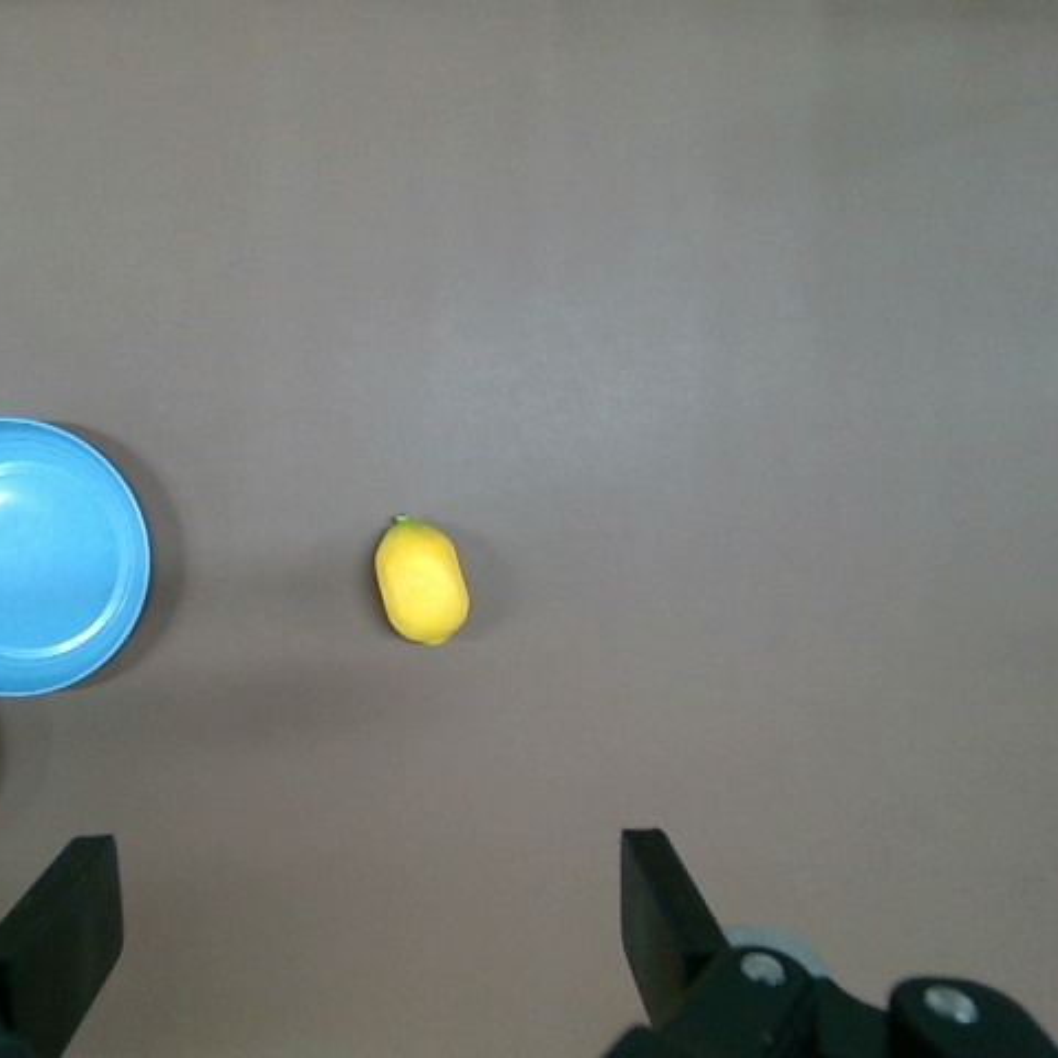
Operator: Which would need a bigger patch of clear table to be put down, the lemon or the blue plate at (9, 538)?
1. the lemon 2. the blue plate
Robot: 2
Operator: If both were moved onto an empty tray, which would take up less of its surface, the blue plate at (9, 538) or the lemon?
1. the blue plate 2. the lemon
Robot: 2
